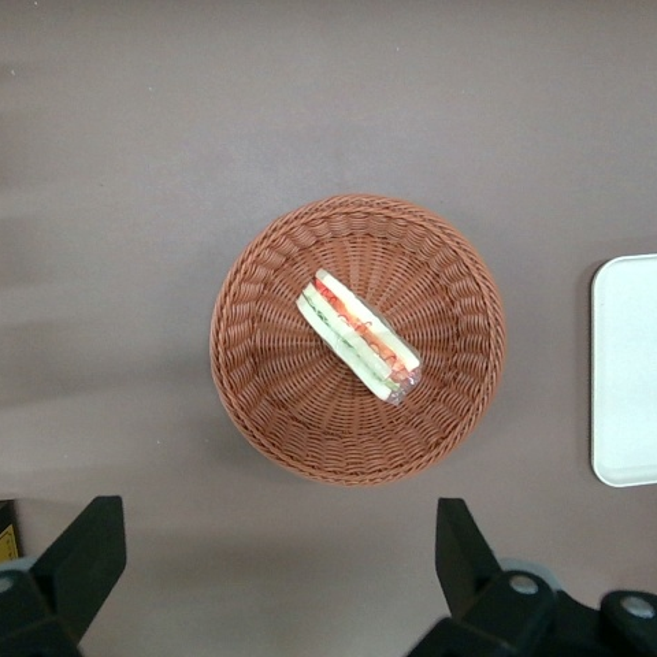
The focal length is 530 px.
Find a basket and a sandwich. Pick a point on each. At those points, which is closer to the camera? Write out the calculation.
Basket: at (279, 397), depth ≈ 57.3 cm
Sandwich: at (357, 336), depth ≈ 48.1 cm
Comparison: 48.1 < 57.3
Closer: sandwich
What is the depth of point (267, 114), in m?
0.537
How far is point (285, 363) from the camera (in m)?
0.568
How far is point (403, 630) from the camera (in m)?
0.637
